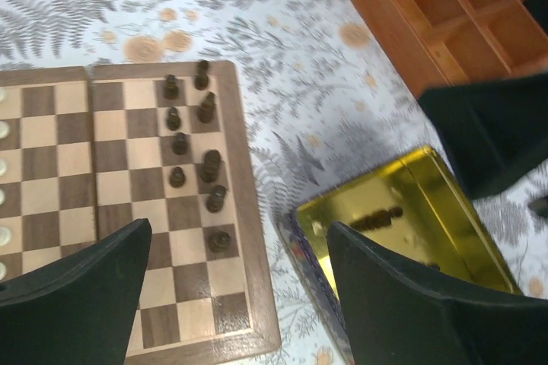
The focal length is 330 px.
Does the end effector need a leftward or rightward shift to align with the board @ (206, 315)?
Left, no doubt.

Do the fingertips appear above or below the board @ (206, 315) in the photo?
The fingertips appear above the board @ (206, 315) in the photo.

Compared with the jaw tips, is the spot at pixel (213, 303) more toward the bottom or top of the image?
The spot at pixel (213, 303) is nearer the bottom of the image than the jaw tips.

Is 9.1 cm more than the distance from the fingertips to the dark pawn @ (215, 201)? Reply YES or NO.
NO

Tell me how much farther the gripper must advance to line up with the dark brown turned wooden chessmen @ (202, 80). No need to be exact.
21 cm more.

